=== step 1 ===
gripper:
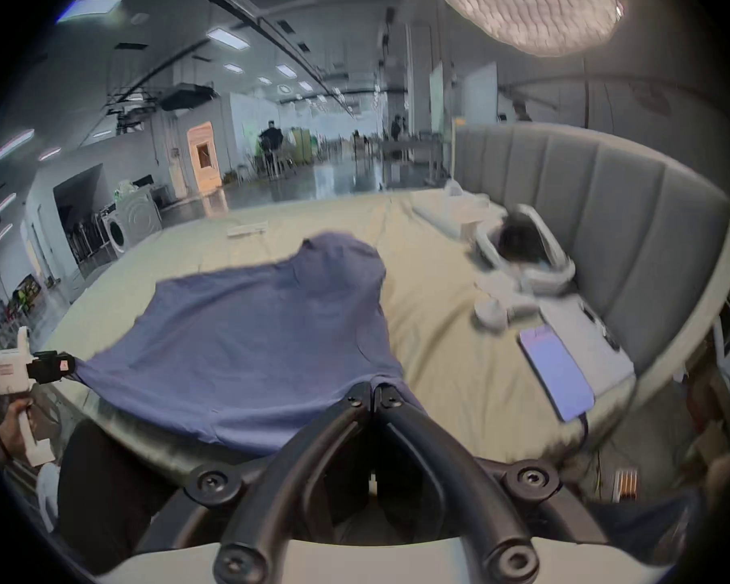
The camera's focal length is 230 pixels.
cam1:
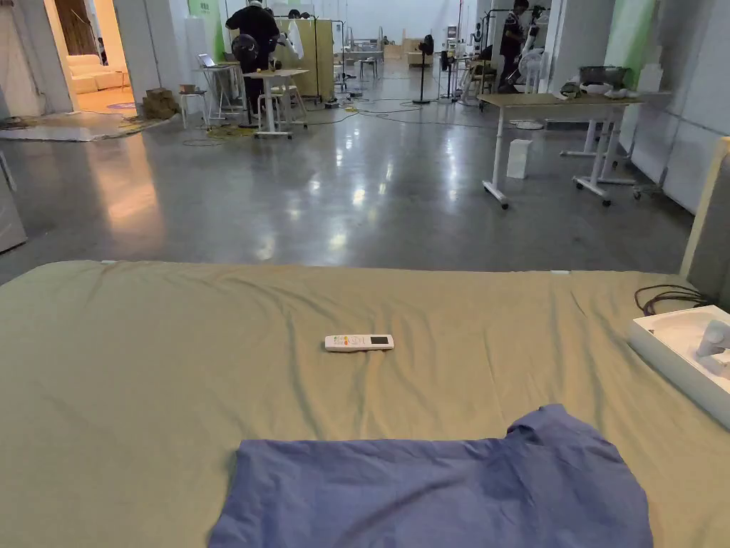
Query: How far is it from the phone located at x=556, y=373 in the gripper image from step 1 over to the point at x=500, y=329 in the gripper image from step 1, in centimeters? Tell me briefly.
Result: Estimated: 11.8 cm.
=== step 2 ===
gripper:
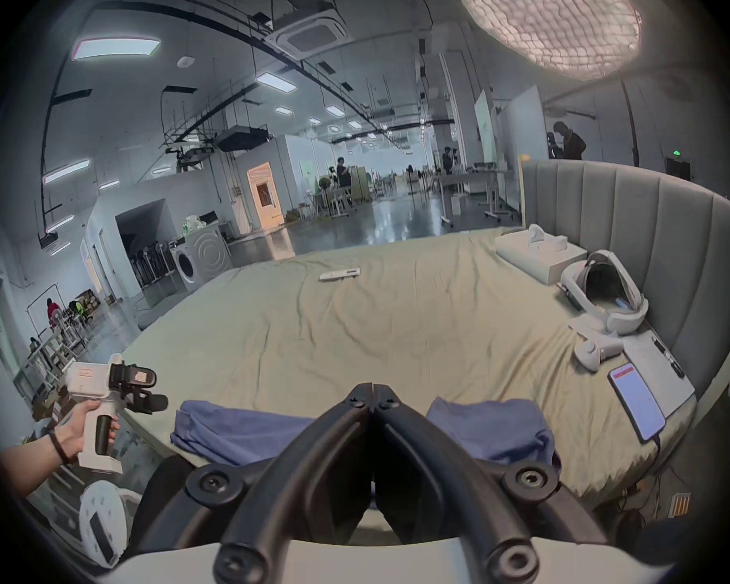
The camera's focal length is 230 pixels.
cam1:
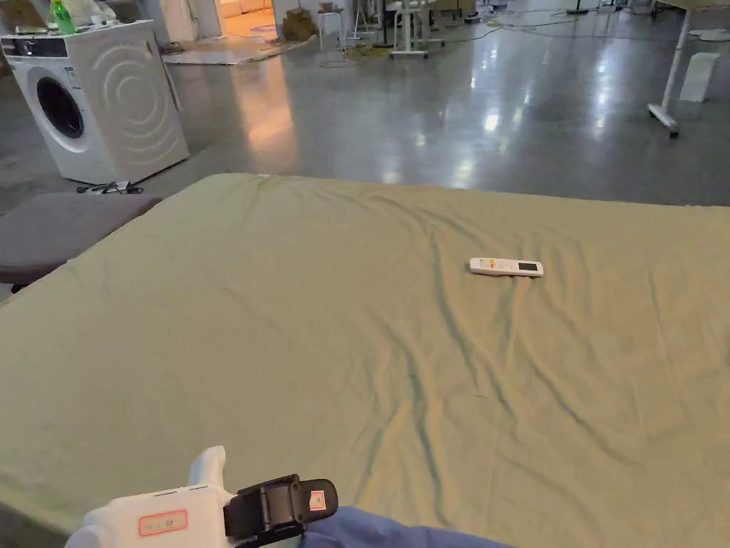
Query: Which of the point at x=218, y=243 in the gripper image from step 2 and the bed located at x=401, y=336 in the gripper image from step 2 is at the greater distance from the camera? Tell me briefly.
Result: Looks like the point at x=218, y=243 in the gripper image from step 2.
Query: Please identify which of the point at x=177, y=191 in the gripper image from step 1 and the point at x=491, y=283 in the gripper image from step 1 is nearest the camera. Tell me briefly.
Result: Closer: the point at x=491, y=283 in the gripper image from step 1
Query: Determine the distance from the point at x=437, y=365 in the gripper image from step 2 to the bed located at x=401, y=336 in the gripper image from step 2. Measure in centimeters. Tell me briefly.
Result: Looks like 12.0 cm.
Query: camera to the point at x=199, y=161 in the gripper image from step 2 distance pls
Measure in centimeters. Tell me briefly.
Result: Roughly 559.6 cm.
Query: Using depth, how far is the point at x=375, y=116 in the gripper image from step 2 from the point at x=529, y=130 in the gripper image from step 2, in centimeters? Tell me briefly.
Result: I get 569.0 cm.
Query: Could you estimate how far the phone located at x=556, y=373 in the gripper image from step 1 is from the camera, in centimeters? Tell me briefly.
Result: It's 24.6 cm away.
